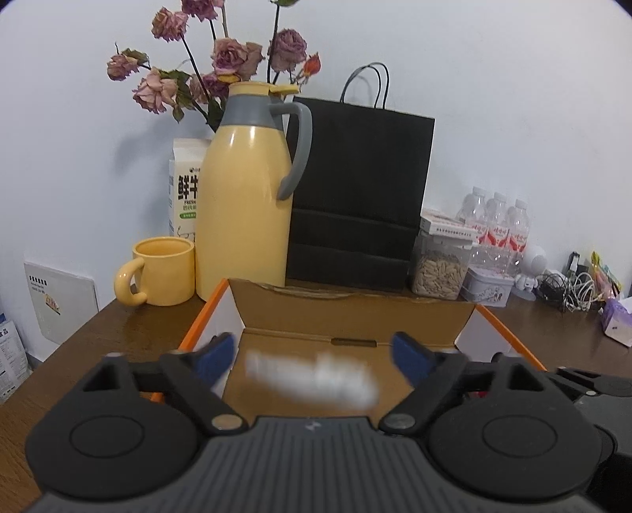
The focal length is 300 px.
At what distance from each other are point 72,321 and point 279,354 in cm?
89.4

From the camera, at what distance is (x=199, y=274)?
0.402m

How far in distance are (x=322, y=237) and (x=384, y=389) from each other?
29.8 centimetres

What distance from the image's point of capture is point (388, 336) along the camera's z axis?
361 millimetres

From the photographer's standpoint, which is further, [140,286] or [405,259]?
[405,259]

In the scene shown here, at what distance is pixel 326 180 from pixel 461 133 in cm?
33.5

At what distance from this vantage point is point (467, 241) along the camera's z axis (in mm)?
469

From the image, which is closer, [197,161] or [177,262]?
[177,262]

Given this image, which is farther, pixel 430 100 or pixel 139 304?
pixel 430 100

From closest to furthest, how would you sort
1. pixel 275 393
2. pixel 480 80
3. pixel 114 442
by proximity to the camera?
pixel 114 442 → pixel 275 393 → pixel 480 80

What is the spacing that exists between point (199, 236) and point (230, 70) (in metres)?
0.245

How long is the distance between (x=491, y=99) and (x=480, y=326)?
1.717 ft

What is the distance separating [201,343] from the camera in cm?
22.7

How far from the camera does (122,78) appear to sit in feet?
1.261

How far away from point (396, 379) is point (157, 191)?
628 mm

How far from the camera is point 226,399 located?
0.245 metres

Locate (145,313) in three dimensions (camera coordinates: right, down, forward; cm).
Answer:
(-22.8, 6.8, 35.1)

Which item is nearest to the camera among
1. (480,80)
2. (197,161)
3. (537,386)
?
(537,386)

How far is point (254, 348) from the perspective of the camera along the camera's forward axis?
32.4 centimetres

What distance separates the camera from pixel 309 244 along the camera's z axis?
1.713 feet

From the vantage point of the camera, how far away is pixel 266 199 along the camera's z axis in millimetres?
363

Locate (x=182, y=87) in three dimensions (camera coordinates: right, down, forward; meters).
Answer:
(-0.230, -0.309, 0.413)

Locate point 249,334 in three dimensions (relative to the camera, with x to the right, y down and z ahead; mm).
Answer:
(-78, 85, 344)
